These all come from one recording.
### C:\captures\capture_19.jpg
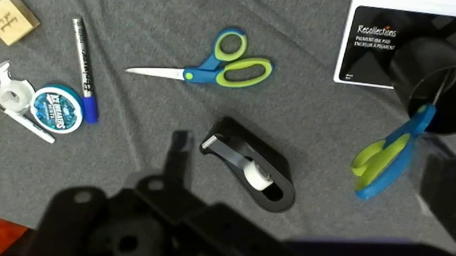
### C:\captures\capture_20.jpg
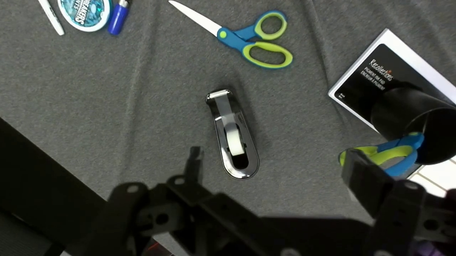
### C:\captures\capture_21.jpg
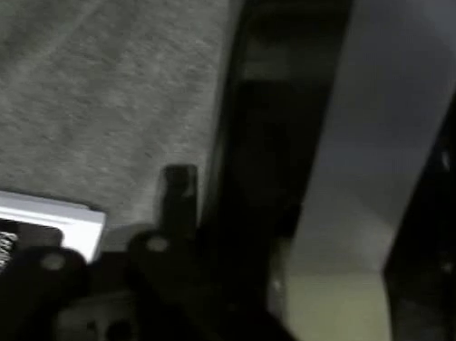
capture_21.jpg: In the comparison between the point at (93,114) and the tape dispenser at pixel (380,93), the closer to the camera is the tape dispenser at pixel (380,93).
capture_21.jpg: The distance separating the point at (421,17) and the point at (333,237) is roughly 5 cm.
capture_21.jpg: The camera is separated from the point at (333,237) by 13 cm.
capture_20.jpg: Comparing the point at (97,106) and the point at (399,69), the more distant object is the point at (97,106).
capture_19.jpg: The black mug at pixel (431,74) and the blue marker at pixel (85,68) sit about 43 cm from each other.
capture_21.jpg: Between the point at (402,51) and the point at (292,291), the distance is 5 cm.
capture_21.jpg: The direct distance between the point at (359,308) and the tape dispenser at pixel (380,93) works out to 4 cm.
